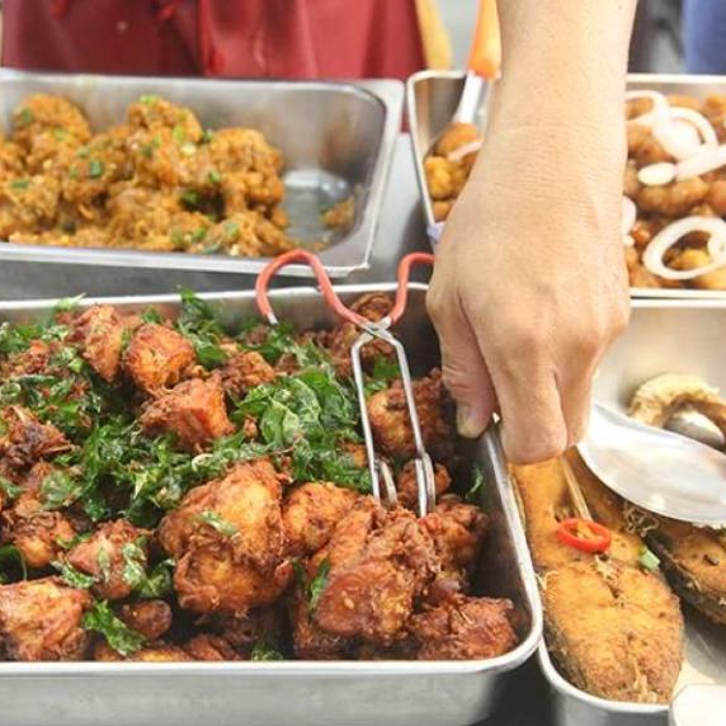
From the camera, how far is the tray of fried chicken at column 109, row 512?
Approximately 81.0 cm

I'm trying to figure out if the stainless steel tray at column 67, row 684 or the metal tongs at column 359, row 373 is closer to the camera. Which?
The stainless steel tray

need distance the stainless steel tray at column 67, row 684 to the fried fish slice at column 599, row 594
Approximately 26.1 cm

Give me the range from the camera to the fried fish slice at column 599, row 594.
Approximately 76.9 cm

